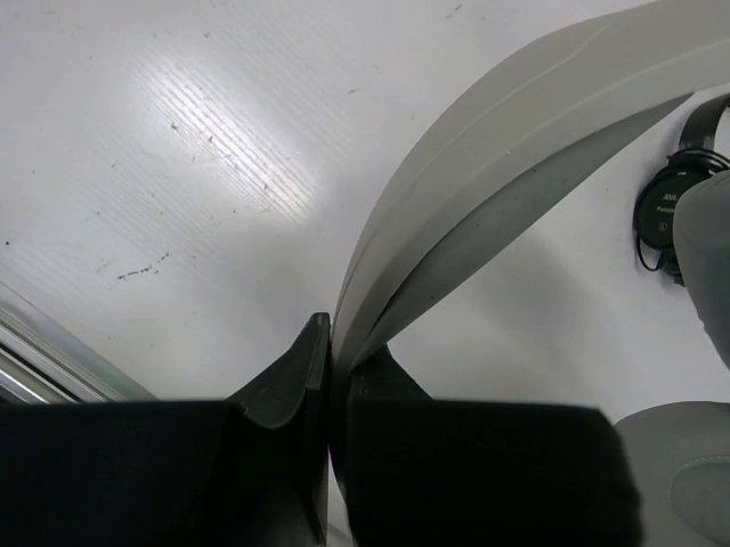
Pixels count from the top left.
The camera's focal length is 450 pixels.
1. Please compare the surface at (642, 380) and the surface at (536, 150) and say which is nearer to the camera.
the surface at (536, 150)
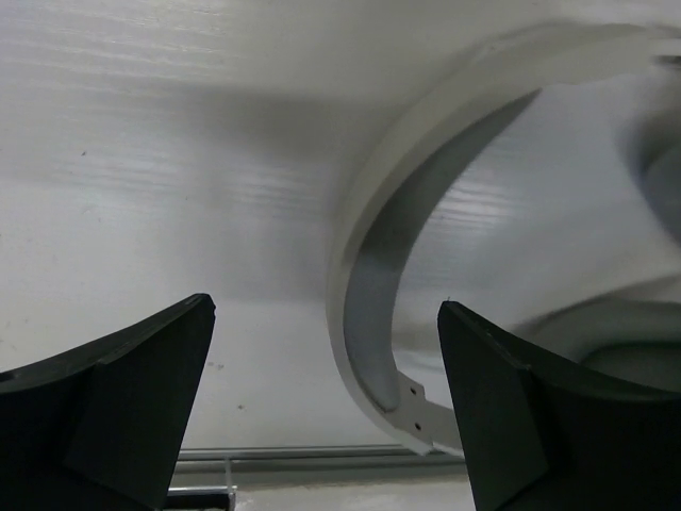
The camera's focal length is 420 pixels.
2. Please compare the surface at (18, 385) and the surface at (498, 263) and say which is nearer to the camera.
the surface at (18, 385)
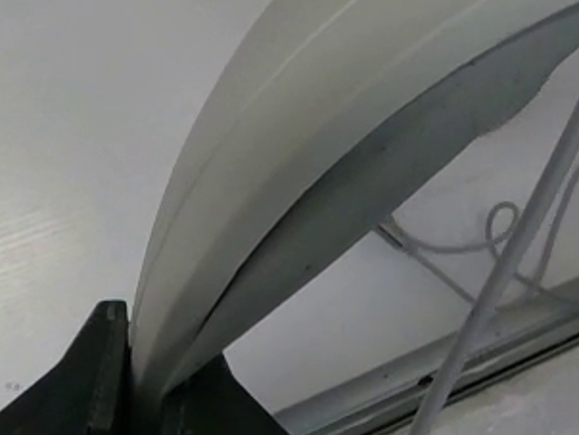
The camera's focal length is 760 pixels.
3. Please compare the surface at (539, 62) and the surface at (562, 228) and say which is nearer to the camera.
the surface at (539, 62)
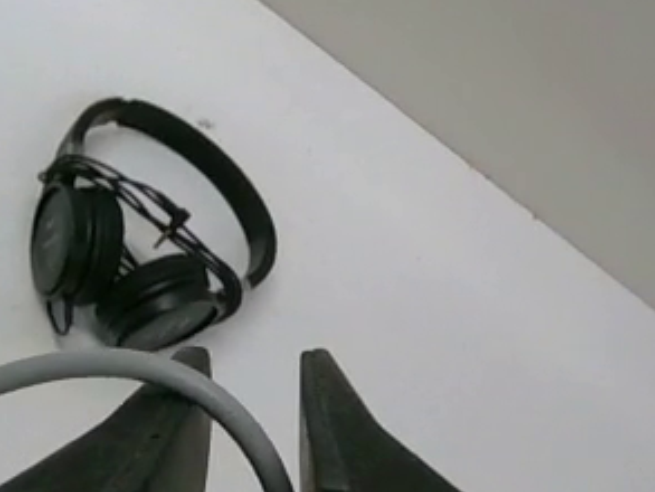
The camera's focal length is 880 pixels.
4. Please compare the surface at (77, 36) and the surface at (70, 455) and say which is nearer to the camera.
the surface at (70, 455)
